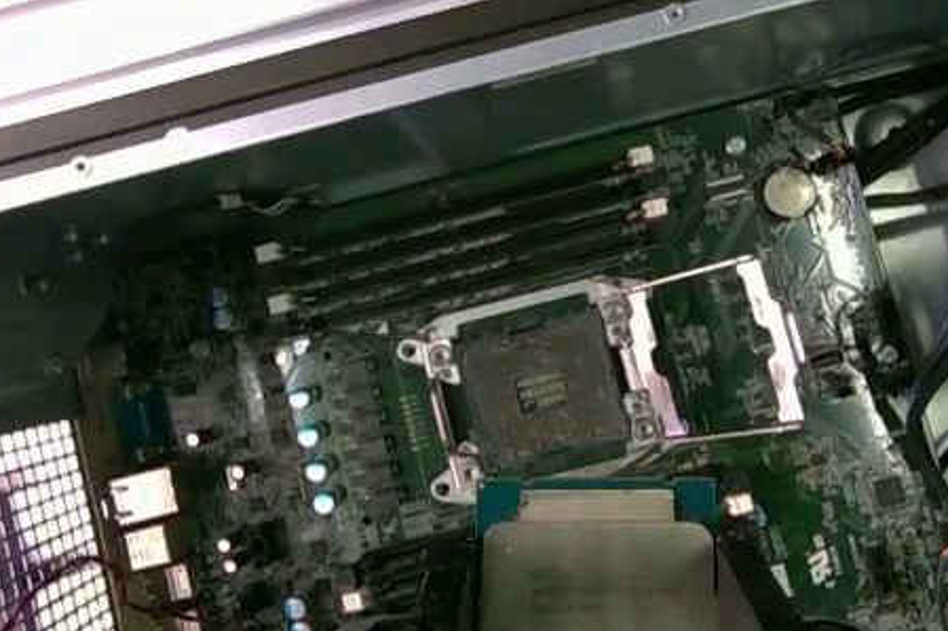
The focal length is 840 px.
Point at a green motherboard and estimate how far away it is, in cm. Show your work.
Location: (816, 456)
Edges: (172, 514), (909, 369)
Size in the image = √((909 - 172)² + (514 - 369)²) = 751 px
Actual size ≈ 28.5 cm
Depth = focal length × actual size / size in the image = 840 × 28.5 / 751 = 31.9 cm
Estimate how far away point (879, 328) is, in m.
0.329
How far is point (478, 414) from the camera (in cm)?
32.6
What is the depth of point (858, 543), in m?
0.323
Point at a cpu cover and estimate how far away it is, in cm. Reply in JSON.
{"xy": [729, 342], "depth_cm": 32.9}
